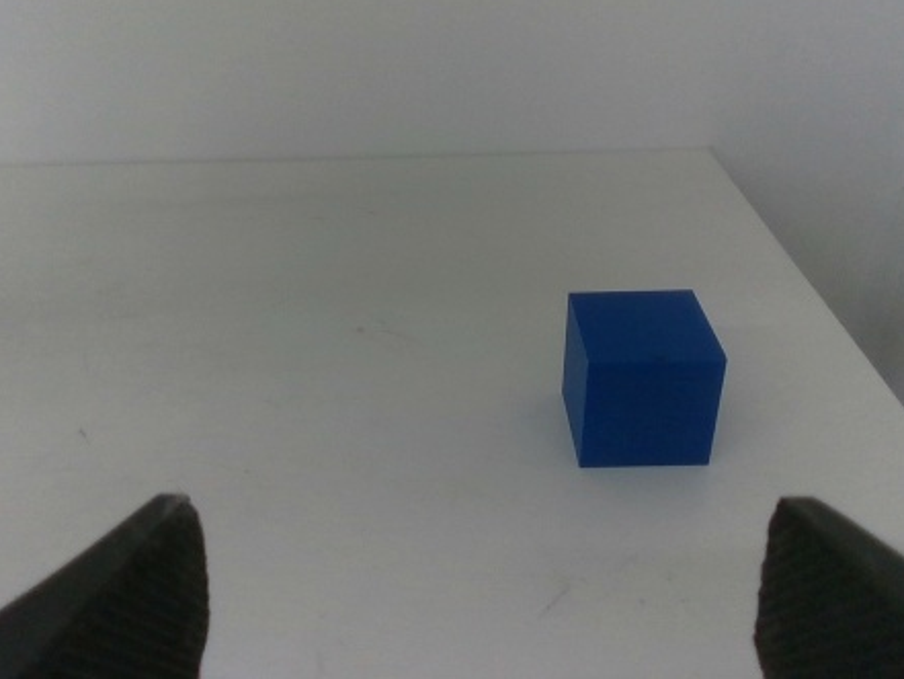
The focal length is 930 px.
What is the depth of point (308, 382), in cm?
41.6
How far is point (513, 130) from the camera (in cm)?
63.4
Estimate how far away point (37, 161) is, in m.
0.64
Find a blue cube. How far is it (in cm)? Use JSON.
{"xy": [642, 378], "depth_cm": 34.2}
